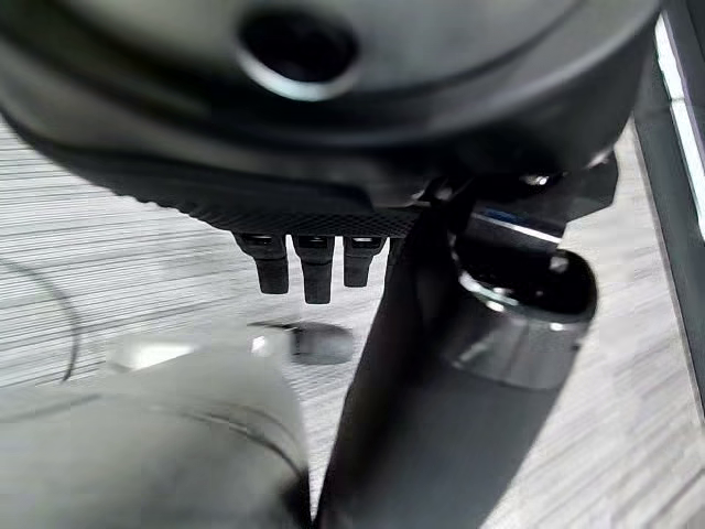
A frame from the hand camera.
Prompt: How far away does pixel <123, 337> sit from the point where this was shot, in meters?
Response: 0.509 meters

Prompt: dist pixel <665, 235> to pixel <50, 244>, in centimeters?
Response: 144.1 centimeters

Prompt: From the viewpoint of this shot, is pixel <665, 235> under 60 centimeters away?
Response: No

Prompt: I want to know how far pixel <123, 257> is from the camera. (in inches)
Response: 20.3 inches

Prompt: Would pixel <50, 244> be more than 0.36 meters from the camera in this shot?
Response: Yes

